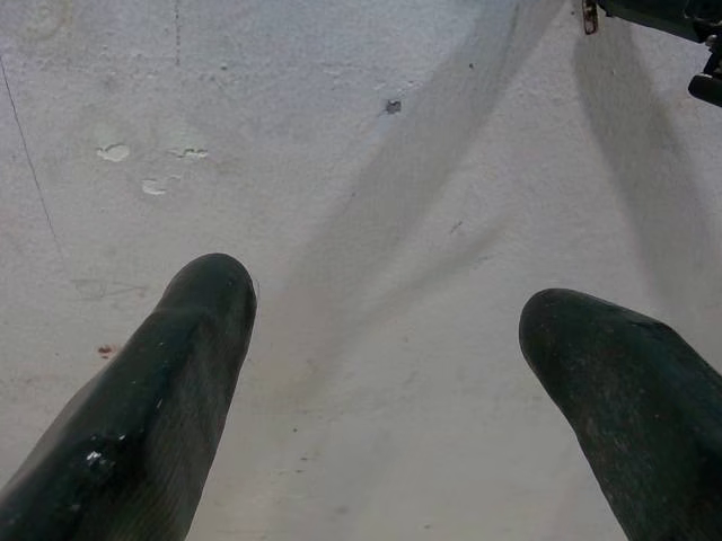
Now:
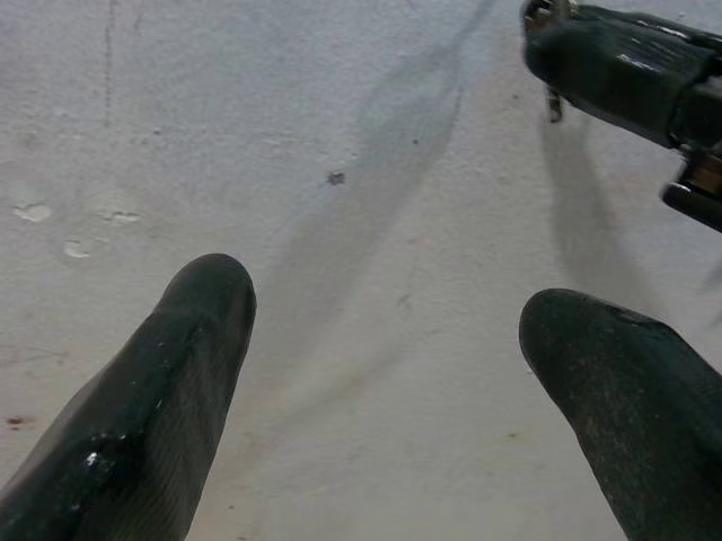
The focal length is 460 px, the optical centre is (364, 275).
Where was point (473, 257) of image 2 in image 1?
[525, 182]
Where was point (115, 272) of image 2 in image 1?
[188, 207]
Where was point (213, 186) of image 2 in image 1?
[277, 119]
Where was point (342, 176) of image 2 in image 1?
[399, 104]
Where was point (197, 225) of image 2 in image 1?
[263, 159]
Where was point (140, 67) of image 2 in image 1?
[207, 2]
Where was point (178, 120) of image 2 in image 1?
[244, 54]
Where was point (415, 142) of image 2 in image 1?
[471, 66]
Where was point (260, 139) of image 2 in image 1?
[320, 70]
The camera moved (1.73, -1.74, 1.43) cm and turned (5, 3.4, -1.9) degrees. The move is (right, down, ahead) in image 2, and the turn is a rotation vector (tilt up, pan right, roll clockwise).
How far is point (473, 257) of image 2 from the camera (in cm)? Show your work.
In image 1: (525, 182)
Lens distortion: small
Corrected for the turn = (525, 182) rotated by (-5, -3.4, 1.9) degrees = (495, 229)
Shift in y = 229 − 257 = -28 px
Pixels from centre = 229 − 275 = -46 px
Depth = (focal length × move down − pixels from centre × move ahead) / shift = (460 × (-1.74) − (-46) × 1.43) / (-28) = (-800.4 − (-65.78)) / (-28) = -734.62 / (-28) = 26.2 cm
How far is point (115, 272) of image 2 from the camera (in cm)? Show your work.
In image 1: (188, 207)
Lens distortion: small
Corrected for the turn = (188, 207) rotated by (-5, -3.4, 1.9) degrees = (160, 240)
Shift in x = 160 − 115 = 45 px
Pixels from centre = 160 − 364 = -204 px
Depth = (focal length × move right − pixels from centre × move ahead) / shift = (460 × 1.73 − (-204) × 1.43) / 45 = (795.8 − (-291.72)) / 45 = 1087.52 / 45 = 24.2 cm
